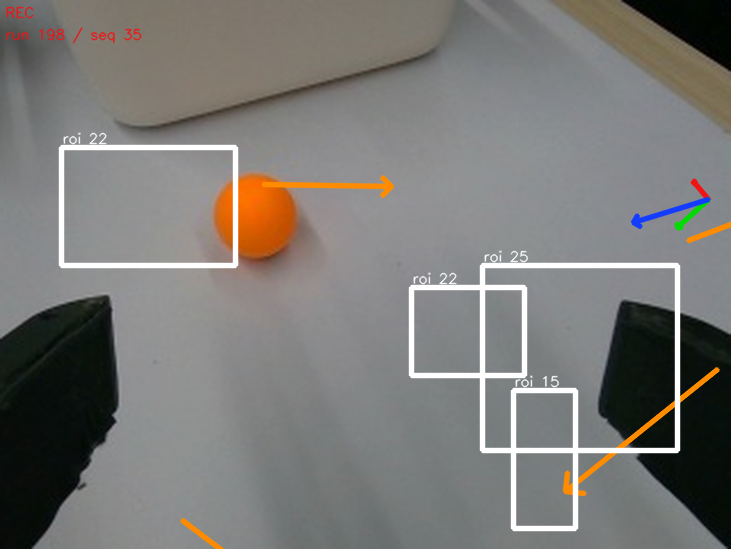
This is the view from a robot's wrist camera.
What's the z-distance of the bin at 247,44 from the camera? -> It's roughly 10.9 in from the lens.
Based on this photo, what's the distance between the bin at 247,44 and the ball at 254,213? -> They're about 4.5 in apart.
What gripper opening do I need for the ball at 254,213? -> Close to 1.5 in.
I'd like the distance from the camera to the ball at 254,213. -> I'd estimate 8.8 in.
